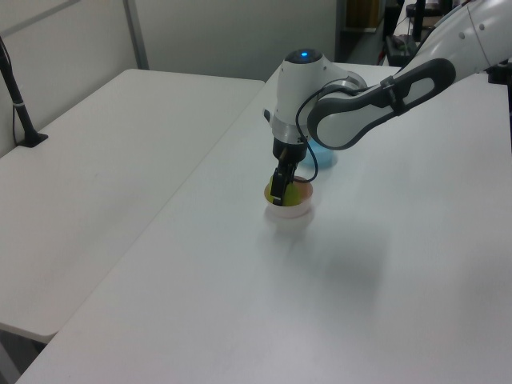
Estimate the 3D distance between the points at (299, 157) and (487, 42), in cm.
41.3
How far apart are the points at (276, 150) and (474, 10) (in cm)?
44.7
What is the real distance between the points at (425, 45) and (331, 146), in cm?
22.8
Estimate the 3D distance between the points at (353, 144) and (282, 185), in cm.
20.7
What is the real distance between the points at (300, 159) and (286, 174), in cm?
4.4
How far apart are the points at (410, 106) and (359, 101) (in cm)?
8.5
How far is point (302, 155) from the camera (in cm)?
103.7
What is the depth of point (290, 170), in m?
1.068
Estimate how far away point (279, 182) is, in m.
1.037
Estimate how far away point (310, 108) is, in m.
0.955
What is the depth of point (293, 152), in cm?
102.1
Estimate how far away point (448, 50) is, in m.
0.784
